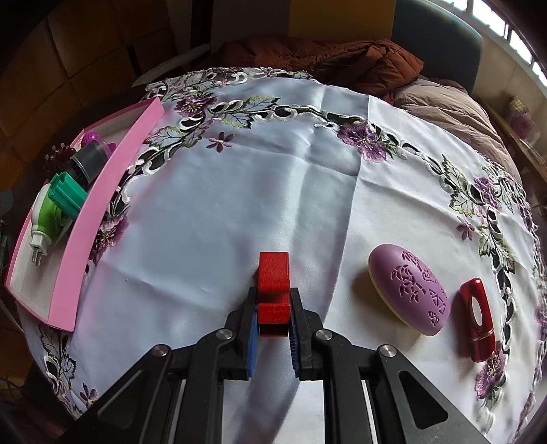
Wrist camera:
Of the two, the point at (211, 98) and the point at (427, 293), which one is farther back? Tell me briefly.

The point at (211, 98).

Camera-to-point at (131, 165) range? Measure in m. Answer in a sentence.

It's 0.188 m away.

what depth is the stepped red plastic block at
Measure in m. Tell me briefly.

Depth: 0.102 m.

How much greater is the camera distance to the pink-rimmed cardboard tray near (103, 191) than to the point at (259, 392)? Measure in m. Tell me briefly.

0.049 m, approximately.

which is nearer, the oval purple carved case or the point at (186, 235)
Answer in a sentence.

The oval purple carved case is nearer the lens.

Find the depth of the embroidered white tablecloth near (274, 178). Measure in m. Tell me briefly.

Looks like 0.169 m.

